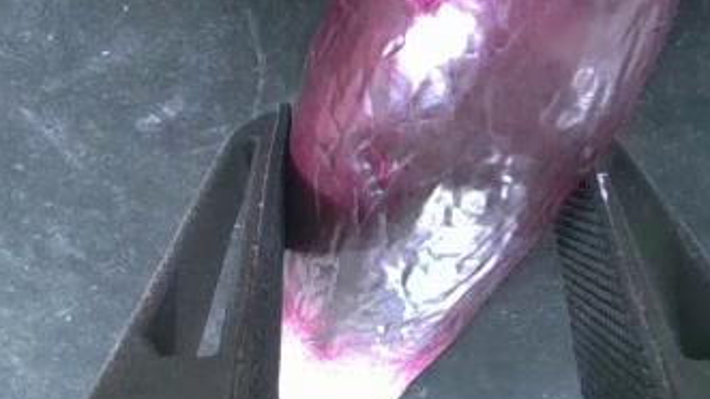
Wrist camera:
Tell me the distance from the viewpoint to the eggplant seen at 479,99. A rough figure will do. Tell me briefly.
Roughly 9cm.
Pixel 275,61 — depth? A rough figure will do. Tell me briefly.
Somewhere near 13cm.
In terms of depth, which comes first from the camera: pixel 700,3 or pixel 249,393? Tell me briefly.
Pixel 249,393, it seems.
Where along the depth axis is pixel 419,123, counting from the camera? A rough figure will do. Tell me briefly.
9cm, roughly.
